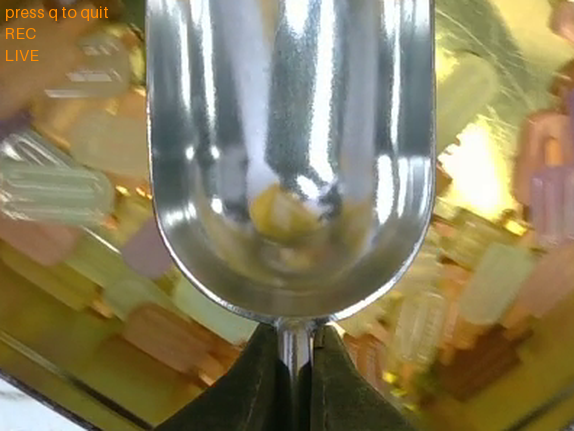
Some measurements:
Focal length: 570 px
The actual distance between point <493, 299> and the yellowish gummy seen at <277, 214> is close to 9.1 cm.
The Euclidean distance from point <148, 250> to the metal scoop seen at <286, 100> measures 6.7 cm.
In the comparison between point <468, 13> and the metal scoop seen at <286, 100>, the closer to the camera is the metal scoop seen at <286, 100>.
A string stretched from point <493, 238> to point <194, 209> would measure 9.5 cm.
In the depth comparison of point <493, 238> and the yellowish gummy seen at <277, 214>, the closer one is the yellowish gummy seen at <277, 214>.
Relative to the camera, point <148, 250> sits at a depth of 16.6 cm.
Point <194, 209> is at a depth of 12.5 cm.
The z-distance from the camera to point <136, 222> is 16.2 cm.
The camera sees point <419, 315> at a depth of 18.1 cm.
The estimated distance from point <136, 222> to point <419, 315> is 9.2 cm.
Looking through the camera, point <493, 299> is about 17.8 cm away.
